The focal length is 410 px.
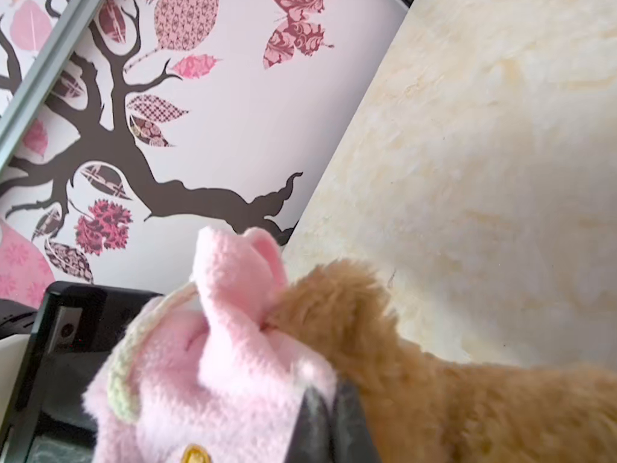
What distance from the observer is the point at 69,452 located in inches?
7.17

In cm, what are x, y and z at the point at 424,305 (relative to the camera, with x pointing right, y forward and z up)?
(11.7, 41.4, -6.7)

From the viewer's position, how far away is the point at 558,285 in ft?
1.013

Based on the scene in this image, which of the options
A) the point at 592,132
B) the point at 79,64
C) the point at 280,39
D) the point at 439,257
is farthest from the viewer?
the point at 280,39

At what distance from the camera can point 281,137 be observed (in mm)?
746

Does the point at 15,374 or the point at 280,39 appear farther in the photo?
the point at 280,39

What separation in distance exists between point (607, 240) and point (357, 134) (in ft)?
1.434

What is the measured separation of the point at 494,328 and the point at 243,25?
59.2 centimetres

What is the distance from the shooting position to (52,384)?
0.617 ft

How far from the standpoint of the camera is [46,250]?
2.151 ft

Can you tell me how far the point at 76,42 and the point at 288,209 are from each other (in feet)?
1.385

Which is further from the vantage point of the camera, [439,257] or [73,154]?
[73,154]

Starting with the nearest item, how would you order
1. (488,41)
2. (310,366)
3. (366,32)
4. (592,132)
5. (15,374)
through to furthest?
1. (310,366)
2. (15,374)
3. (592,132)
4. (488,41)
5. (366,32)

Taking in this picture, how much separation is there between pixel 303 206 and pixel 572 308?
0.550 meters

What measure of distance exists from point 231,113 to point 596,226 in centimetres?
57.1

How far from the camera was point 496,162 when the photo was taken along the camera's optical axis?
0.403 m

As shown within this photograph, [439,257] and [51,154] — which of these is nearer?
[439,257]

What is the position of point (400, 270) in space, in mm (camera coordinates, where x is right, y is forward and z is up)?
(104, 462, -38)

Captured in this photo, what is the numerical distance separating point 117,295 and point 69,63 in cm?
53.0

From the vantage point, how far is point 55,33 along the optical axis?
0.557m

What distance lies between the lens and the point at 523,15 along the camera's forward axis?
0.447m

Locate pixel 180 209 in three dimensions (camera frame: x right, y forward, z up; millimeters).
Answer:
(-220, 714, 41)

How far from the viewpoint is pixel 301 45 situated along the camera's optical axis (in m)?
0.717
